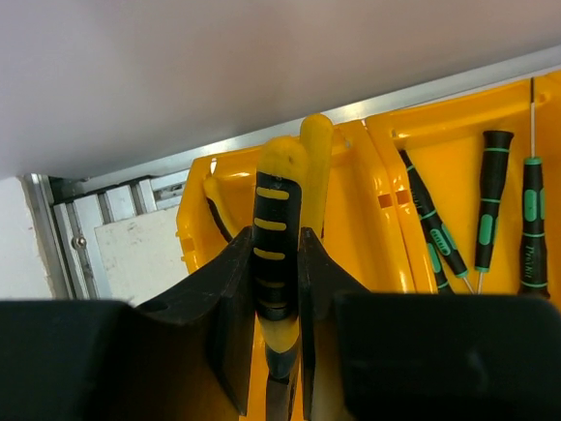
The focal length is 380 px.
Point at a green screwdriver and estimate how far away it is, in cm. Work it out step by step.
Location: (496, 149)
Endpoints: (486, 272), (498, 131)
Size in pixels = sqrt((498 - 486)^2 + (272 - 131)^2) = 142 px
Real size: about 9.6 cm
Depth = focal length * real size / size in pixels = 380 * 9.6 / 142 = 25.7 cm
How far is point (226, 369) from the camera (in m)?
0.077
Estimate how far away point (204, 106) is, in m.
0.223
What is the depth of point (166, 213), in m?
0.295
